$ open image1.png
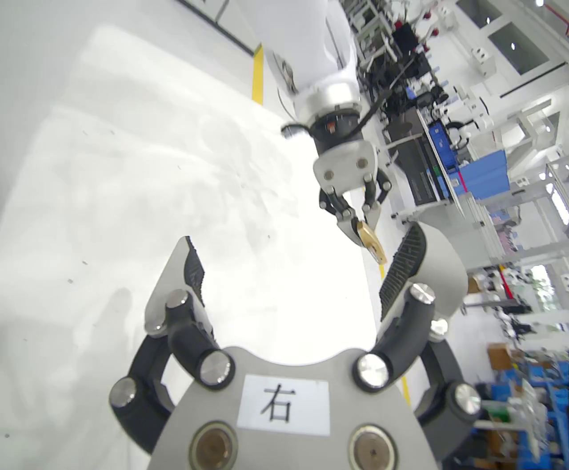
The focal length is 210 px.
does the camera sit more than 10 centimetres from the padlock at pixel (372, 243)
yep

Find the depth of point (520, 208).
about 263.7 centimetres

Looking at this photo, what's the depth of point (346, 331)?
about 40.9 centimetres

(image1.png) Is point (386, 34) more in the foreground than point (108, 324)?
nope

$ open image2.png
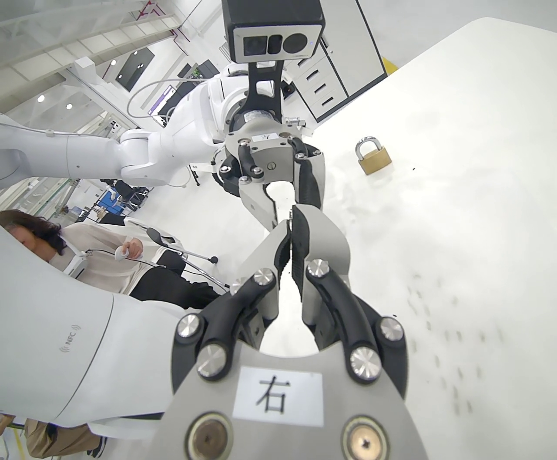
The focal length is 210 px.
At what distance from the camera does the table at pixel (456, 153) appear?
about 27.1 centimetres

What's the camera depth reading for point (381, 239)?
about 27.6 centimetres

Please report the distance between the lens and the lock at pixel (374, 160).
about 33.5 centimetres

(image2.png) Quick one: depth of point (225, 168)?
about 19.0 centimetres

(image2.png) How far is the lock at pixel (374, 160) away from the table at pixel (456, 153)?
about 10.6 centimetres

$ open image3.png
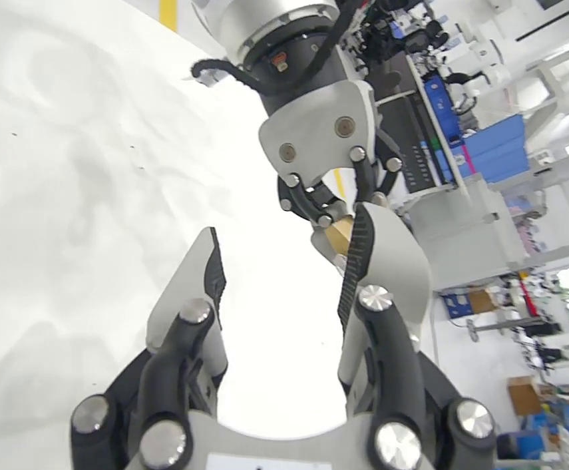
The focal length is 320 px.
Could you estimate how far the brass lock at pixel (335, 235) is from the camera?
about 21.1 centimetres

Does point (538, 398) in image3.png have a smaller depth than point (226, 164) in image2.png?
nope

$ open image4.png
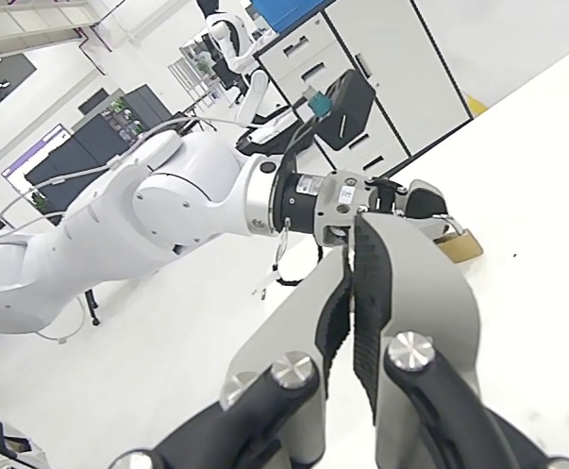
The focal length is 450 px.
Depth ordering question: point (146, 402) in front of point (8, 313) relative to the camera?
nope

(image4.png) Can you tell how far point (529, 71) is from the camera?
about 242.5 centimetres

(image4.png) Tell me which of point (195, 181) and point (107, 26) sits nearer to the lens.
point (195, 181)

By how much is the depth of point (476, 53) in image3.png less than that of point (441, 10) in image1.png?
105.1 centimetres

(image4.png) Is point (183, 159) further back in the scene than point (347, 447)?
yep

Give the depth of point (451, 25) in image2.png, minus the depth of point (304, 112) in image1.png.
147.2 centimetres

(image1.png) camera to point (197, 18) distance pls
about 159.8 centimetres

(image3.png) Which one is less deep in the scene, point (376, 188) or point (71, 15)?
point (376, 188)

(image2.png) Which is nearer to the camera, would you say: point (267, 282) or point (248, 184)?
point (267, 282)

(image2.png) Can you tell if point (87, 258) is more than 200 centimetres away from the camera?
nope

